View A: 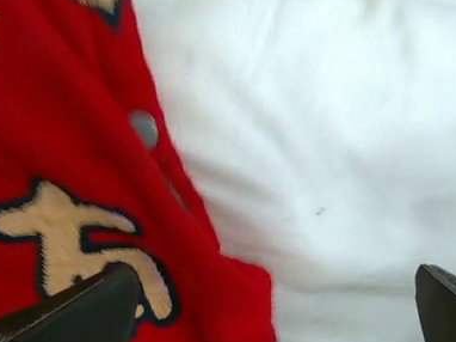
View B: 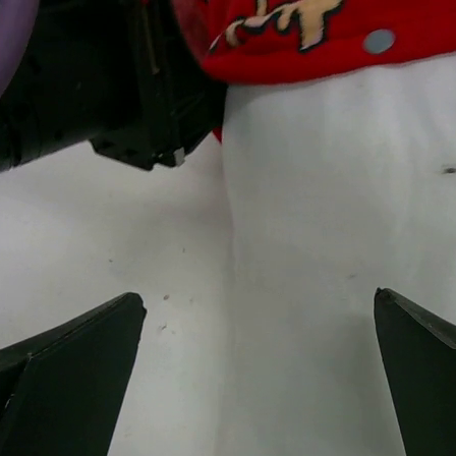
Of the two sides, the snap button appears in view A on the left.
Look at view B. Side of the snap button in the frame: right.
